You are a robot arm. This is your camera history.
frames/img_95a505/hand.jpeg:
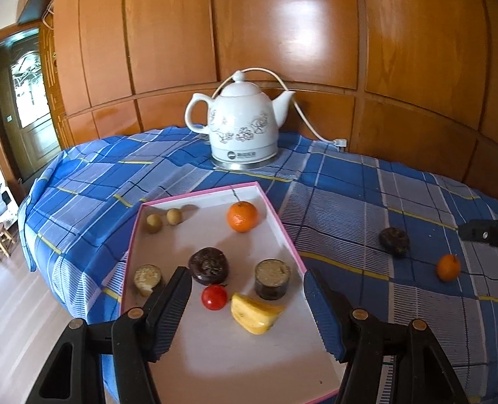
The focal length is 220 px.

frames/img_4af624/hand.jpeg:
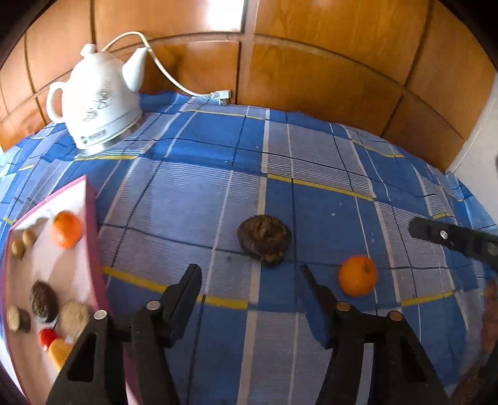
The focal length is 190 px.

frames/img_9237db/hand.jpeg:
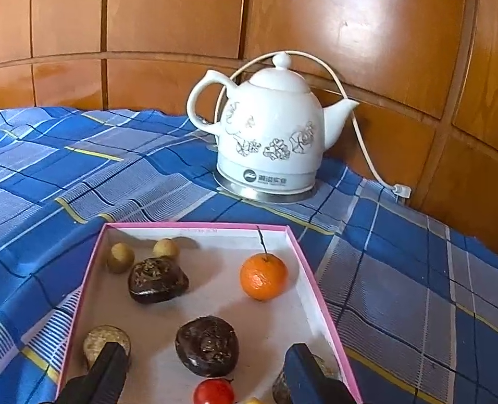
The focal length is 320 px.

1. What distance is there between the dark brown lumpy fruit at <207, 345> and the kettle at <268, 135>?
Approximately 27.2 centimeters
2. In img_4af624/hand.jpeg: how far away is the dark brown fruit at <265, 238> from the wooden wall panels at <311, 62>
Approximately 37.4 centimeters
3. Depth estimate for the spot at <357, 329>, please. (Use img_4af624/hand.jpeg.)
Approximately 5.7 centimeters
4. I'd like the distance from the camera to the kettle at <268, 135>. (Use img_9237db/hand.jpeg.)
Approximately 39.4 centimeters
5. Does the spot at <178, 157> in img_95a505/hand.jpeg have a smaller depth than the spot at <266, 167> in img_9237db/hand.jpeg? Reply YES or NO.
NO
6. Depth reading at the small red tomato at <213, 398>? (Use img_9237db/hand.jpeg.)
Approximately 16.3 centimeters
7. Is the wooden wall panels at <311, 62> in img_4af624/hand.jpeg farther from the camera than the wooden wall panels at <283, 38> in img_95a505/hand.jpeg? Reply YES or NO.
NO
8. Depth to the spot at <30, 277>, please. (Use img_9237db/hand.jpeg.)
Approximately 21.8 centimeters
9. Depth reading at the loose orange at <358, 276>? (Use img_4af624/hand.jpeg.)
Approximately 14.2 centimeters
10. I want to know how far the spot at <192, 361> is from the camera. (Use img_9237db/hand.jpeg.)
Approximately 18.7 centimeters
